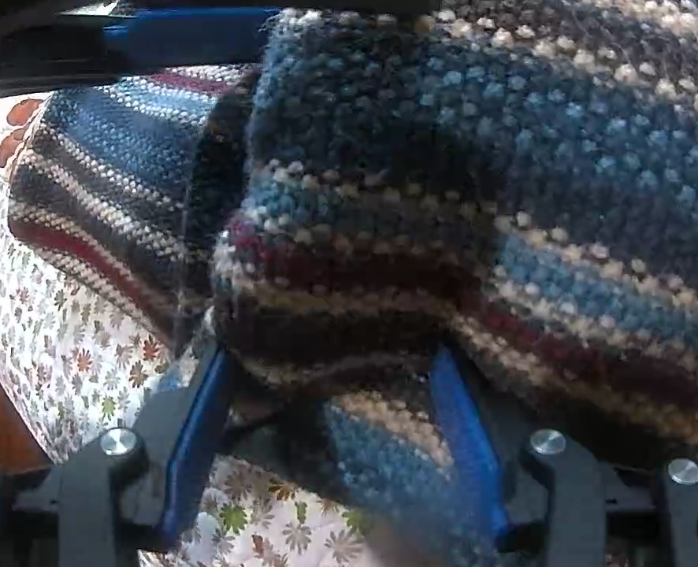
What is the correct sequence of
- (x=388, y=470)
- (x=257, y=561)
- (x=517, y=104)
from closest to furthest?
(x=517, y=104), (x=388, y=470), (x=257, y=561)

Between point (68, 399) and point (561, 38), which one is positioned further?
point (68, 399)

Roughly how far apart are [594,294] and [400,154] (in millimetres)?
48

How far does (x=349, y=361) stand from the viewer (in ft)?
0.388

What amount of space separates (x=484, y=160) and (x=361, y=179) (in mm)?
25

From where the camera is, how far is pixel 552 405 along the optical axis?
99 mm

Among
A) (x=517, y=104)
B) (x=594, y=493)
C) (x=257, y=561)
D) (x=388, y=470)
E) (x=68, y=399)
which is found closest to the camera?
(x=594, y=493)

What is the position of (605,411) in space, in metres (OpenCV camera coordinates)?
(0.056, 0.029, 0.092)

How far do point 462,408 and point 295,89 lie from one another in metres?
0.074

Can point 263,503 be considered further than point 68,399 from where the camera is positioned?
No

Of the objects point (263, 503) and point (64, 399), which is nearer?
point (263, 503)

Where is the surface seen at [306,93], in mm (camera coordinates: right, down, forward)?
(-8, -38, 92)

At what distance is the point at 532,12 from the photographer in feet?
0.265

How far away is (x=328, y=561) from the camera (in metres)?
0.174

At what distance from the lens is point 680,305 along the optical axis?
7.7 centimetres

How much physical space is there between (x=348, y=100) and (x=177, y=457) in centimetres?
7.6

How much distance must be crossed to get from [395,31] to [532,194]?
44 millimetres

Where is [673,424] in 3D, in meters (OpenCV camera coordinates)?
(0.070, 0.033, 0.084)

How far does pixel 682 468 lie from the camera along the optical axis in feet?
0.221

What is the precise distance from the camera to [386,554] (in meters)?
0.164

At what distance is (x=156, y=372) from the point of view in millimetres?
232

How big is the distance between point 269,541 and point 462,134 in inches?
7.11

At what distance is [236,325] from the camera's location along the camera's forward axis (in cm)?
10.6
